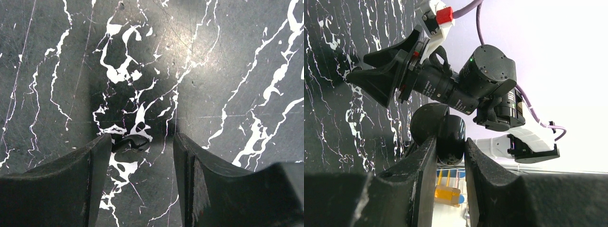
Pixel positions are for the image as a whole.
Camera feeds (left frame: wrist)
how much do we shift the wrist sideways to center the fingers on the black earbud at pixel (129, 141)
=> From here, 1.1 cm to the left.
